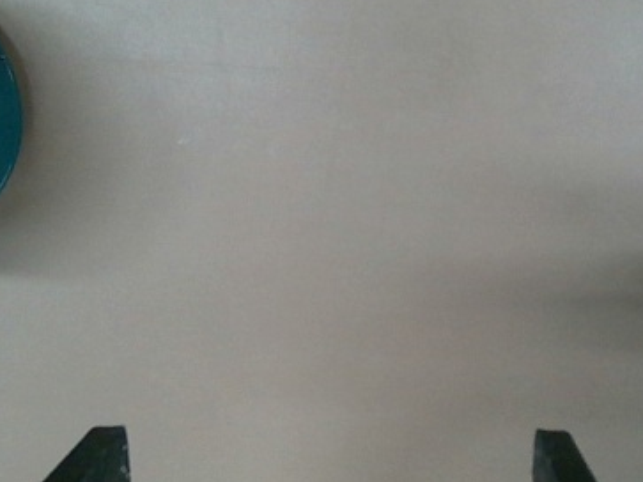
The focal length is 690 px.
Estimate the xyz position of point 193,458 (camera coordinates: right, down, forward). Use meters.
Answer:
(-0.120, 0.206, 0.672)

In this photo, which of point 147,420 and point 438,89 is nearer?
point 438,89

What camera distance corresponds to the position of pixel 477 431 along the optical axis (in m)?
0.648

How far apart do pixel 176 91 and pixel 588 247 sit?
0.393 meters

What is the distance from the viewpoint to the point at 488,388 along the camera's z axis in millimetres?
639

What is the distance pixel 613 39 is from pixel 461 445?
15.59 inches

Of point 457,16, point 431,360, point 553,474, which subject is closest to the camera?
point 553,474

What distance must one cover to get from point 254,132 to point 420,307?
21.8 cm

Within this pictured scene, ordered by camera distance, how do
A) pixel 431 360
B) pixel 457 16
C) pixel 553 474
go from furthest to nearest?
pixel 431 360 > pixel 457 16 > pixel 553 474

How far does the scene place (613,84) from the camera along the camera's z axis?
57.6 centimetres

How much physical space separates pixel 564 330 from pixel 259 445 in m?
0.306

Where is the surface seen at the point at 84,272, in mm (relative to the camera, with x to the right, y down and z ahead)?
(-214, 28, 642)

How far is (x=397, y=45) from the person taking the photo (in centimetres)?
58.3

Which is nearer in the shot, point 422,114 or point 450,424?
point 422,114

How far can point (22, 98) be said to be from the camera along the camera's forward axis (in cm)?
61.5

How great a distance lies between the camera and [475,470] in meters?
0.656

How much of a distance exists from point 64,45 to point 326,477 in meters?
0.461

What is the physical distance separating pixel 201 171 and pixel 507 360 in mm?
329

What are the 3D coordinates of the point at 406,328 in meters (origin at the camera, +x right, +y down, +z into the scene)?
(0.079, 0.080, 0.633)

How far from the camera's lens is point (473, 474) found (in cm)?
65.7

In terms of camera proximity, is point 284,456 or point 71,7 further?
point 284,456

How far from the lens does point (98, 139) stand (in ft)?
2.026

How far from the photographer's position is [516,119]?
23.16 inches
